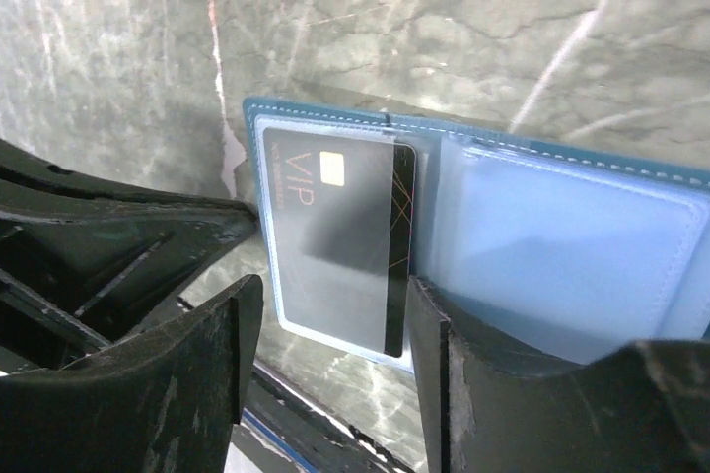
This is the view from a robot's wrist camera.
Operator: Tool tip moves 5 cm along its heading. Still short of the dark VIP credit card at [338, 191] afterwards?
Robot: Nope.
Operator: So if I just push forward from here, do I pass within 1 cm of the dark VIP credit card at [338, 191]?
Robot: Nope.
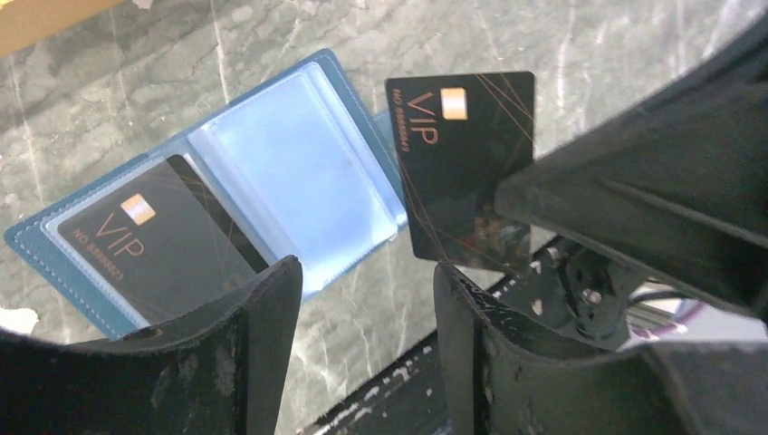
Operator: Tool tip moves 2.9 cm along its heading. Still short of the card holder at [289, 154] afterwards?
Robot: Yep.
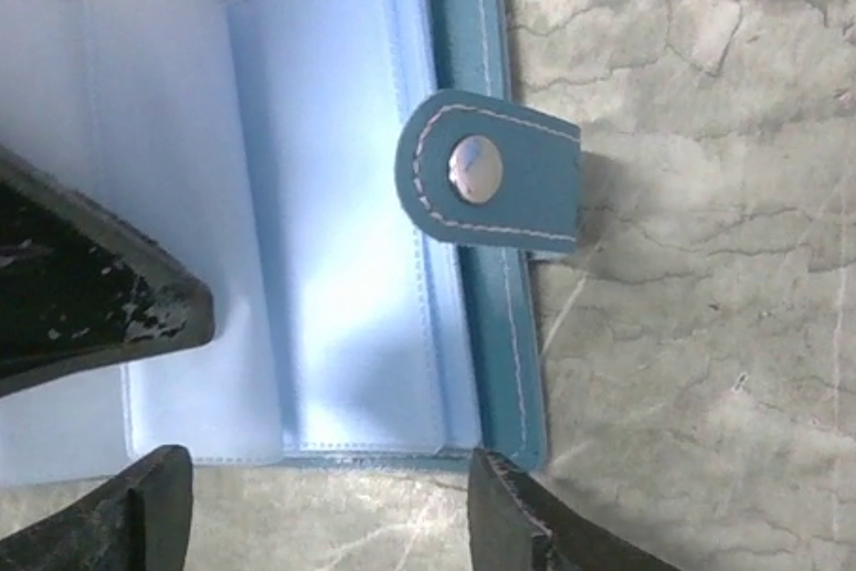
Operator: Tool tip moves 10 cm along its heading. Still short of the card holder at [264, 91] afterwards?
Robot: Nope.
